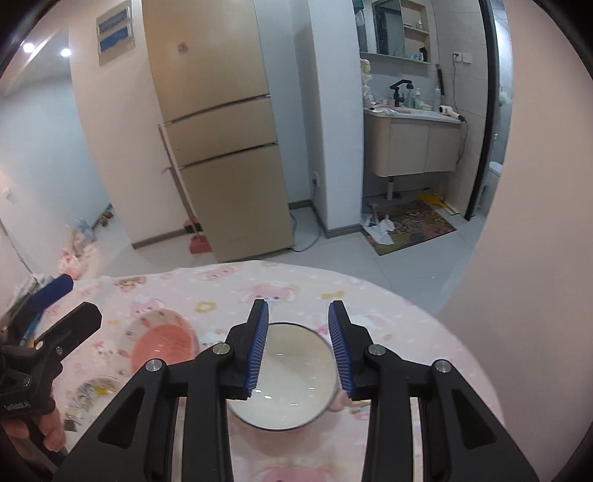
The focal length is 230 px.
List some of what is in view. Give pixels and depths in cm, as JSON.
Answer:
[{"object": "white bowl", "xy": [292, 393], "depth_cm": 21.7}]

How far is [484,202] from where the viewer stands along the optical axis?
1.55m

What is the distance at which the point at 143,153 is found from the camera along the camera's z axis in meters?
1.25

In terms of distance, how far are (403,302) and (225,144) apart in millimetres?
1005

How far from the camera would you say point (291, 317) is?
0.31m

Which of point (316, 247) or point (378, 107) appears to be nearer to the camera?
point (378, 107)

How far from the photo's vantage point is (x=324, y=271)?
1.189 ft

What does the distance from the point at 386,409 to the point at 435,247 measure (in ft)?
5.31

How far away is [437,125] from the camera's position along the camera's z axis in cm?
110.6

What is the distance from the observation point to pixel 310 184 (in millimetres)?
1740

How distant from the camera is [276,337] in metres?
0.23

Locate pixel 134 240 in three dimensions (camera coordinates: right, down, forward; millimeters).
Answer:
(-1462, -64, 1700)

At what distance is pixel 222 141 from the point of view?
95.3cm

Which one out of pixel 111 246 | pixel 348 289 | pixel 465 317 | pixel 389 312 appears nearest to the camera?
pixel 389 312

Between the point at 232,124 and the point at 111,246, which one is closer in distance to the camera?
the point at 232,124

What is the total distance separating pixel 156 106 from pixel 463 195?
2419 mm

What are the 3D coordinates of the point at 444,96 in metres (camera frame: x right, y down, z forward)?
(1.205, -1.228, 1.238)

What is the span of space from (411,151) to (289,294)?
4.408 feet
